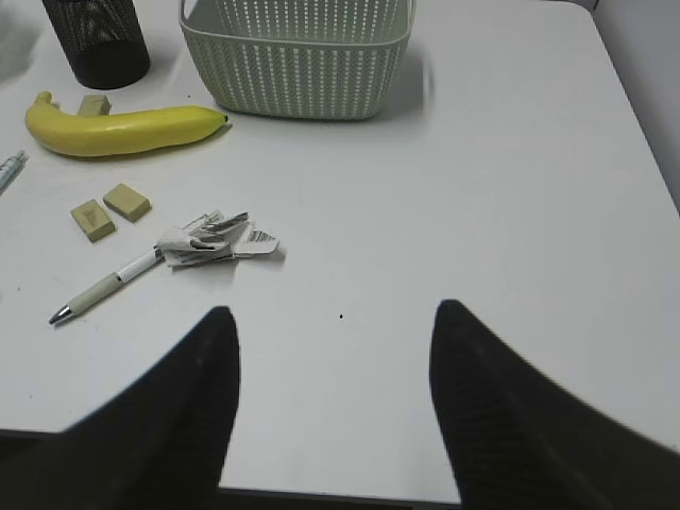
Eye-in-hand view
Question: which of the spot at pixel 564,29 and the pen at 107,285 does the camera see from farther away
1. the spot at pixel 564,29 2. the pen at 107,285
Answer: 1

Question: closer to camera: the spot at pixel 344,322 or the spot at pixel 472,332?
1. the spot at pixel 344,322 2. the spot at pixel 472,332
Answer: 2

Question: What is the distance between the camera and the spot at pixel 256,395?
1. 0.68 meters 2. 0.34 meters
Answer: 2

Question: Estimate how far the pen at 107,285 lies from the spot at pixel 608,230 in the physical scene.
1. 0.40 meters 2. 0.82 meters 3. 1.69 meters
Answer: 1

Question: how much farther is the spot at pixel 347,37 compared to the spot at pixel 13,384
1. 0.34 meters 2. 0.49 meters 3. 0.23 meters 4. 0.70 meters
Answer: 3

